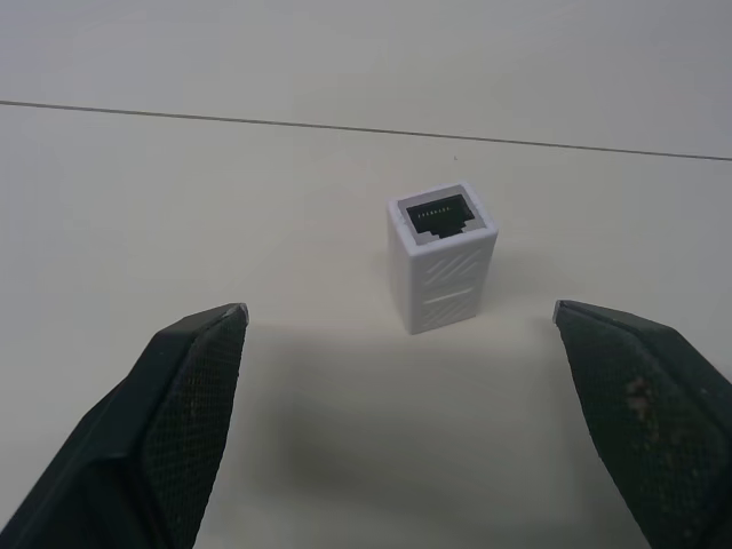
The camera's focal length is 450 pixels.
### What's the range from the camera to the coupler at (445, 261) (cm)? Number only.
9.2

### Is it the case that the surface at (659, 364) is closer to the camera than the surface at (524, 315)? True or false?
True

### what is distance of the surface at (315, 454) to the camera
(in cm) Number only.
8.9

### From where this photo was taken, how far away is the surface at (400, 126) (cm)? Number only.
15.6

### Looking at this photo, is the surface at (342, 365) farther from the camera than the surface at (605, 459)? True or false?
True

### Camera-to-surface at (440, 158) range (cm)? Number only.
14.7

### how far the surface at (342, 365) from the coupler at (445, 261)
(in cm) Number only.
3.5

